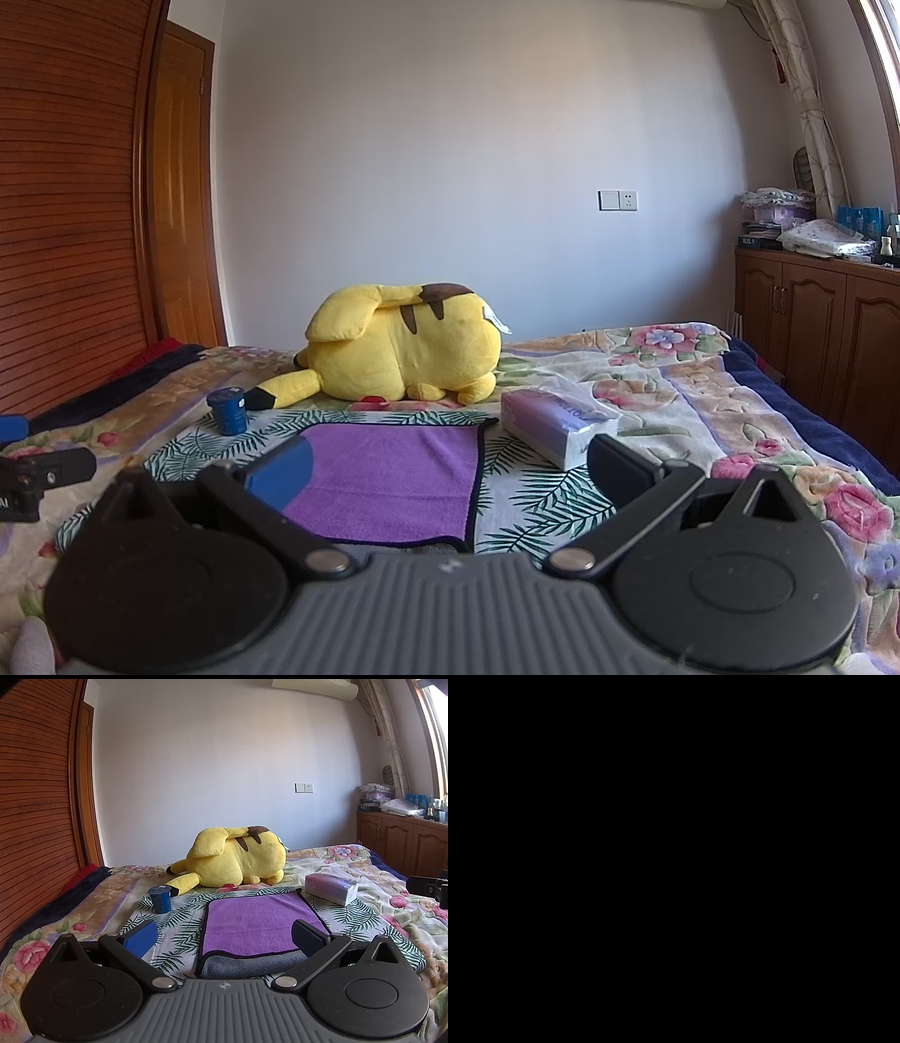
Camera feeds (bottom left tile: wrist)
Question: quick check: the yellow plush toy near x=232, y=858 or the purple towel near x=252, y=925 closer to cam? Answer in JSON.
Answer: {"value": "purple towel"}

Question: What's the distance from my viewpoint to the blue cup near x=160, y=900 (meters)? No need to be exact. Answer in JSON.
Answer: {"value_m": 0.52}

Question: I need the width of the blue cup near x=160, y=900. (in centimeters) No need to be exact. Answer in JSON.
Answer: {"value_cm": 5}

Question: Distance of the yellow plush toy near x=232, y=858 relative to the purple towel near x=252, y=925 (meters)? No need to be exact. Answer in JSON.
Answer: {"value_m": 0.32}

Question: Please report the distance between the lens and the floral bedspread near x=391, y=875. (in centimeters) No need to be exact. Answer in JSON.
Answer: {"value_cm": 67}

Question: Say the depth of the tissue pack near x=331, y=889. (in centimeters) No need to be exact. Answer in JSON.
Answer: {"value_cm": 51}

